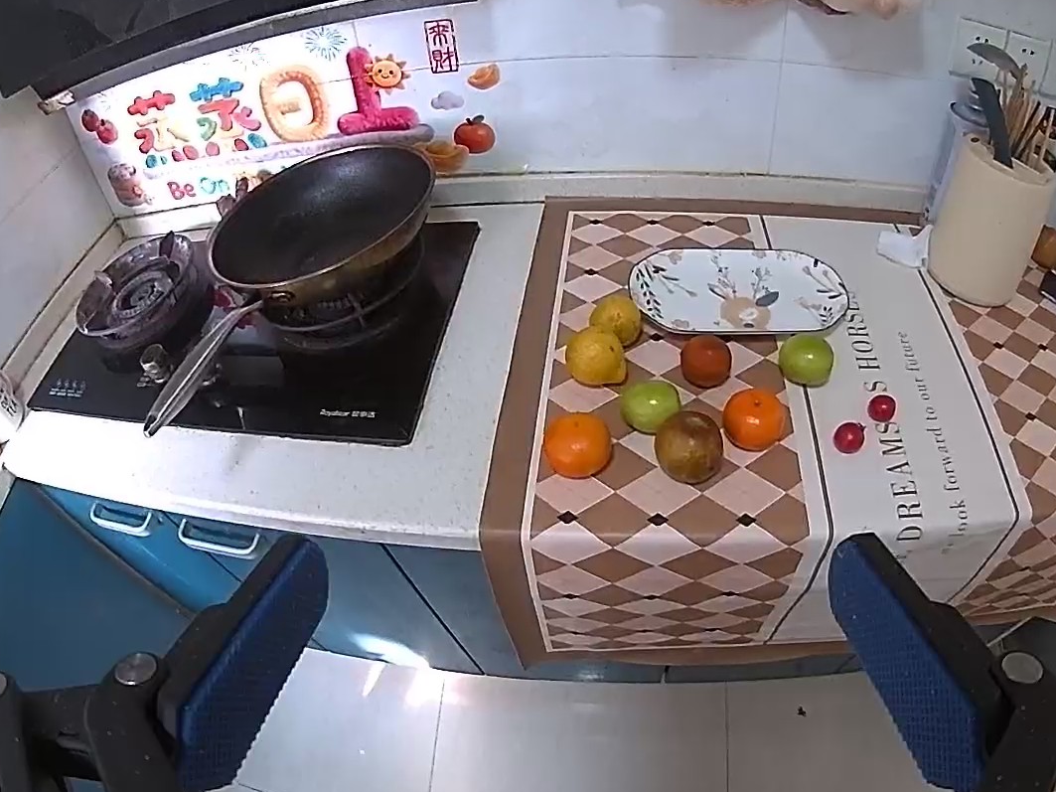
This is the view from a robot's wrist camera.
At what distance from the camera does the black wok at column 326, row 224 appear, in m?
About 0.80m.
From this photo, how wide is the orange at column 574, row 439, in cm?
Looks like 6cm.
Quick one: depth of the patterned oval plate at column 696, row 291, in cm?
76cm.
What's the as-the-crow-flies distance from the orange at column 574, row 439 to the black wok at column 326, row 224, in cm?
Straight line: 49cm.
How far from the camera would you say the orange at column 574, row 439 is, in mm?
Approximately 573mm.
